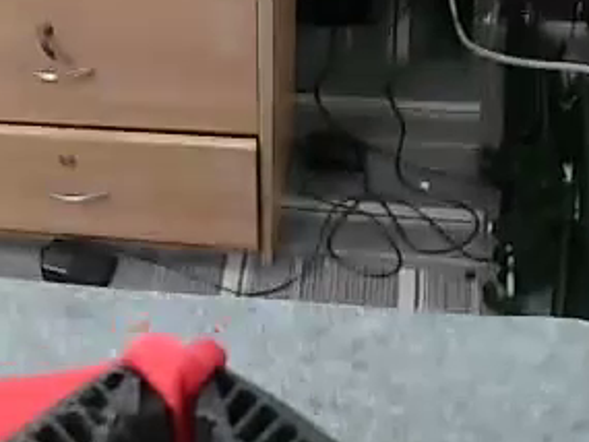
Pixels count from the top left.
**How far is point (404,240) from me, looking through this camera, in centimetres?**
Estimated at 132.5 centimetres.

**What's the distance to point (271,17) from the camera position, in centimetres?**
The camera is 98.9 centimetres from point (271,17).

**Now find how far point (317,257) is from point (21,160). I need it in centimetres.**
Approximately 42.1 centimetres.

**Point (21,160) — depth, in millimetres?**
Its depth is about 1181 millimetres.

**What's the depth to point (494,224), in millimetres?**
About 1276 millimetres.

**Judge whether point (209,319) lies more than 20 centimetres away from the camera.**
Yes

